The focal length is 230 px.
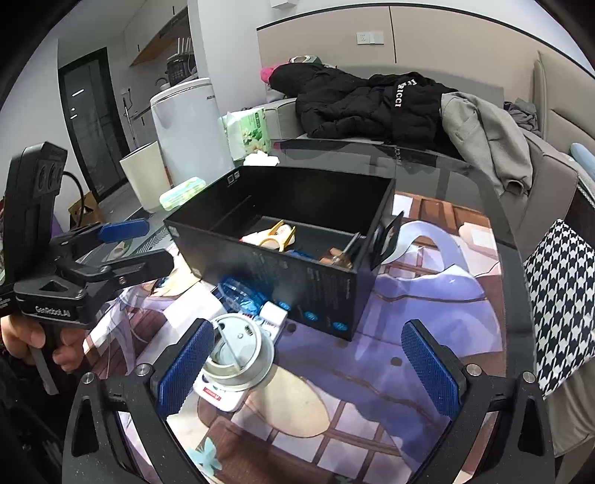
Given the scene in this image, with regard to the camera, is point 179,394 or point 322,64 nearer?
point 179,394

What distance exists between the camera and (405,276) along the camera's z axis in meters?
0.20

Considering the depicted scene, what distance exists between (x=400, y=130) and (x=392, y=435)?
795 millimetres

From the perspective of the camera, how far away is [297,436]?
0.361ft

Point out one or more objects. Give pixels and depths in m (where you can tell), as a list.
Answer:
- white block (222, 394): 0.127 m
- houndstooth cushion (561, 302)

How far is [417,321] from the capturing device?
101mm

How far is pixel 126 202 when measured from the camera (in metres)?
1.83

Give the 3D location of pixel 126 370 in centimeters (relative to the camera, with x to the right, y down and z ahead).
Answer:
(-16.9, 10.4, 14.3)

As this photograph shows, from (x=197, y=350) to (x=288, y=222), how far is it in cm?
20.2

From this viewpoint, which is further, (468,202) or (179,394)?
(468,202)

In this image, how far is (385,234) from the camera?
6.46 inches

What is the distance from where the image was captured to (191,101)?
29.9 cm

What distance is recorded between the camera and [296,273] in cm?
12.9

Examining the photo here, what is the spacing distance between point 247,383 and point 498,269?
0.847 ft

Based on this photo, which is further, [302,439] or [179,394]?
[302,439]

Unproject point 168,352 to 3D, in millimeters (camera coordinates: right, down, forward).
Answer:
(-56, 38, 74)

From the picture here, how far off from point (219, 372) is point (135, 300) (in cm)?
16.8

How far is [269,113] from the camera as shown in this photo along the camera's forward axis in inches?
31.45
